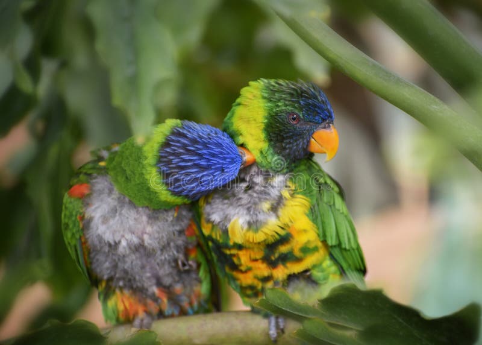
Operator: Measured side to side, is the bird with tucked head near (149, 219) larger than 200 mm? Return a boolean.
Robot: False
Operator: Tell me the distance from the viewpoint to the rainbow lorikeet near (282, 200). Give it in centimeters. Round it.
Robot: Approximately 53 cm
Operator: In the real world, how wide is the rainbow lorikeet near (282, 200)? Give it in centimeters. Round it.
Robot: Approximately 9 cm
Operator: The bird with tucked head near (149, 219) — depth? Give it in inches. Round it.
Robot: Approximately 21 in
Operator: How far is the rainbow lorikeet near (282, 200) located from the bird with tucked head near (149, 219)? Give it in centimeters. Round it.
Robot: Approximately 9 cm
